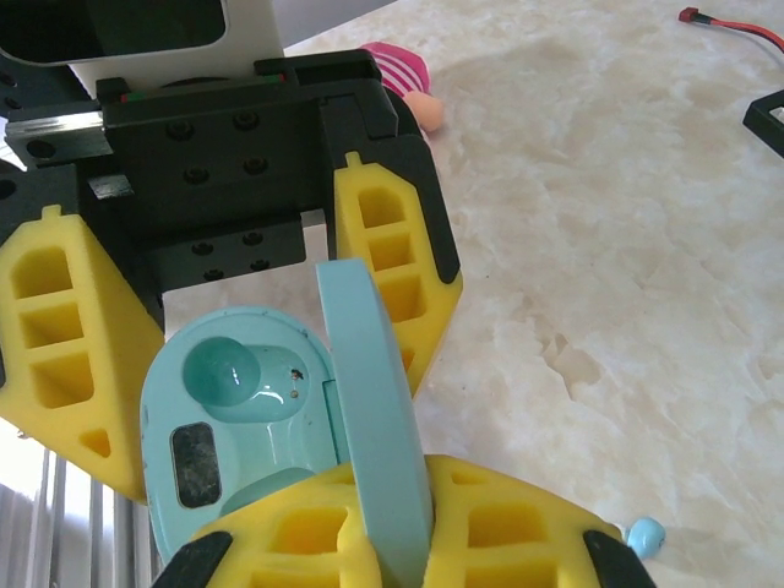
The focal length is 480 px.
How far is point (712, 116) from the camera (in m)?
0.390
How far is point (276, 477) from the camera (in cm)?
9.2
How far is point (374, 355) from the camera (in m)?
0.066
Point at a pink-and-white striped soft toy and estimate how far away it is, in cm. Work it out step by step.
Location: (404, 70)
Edges: (386, 43), (436, 129)
Apparent size = sqrt((436 - 386)^2 + (129 - 43)^2) = 99 px
Actual size: about 9.0 cm
Distance = focal length * actual size / apparent size = 480 * 9.0 / 99 = 43.6 cm
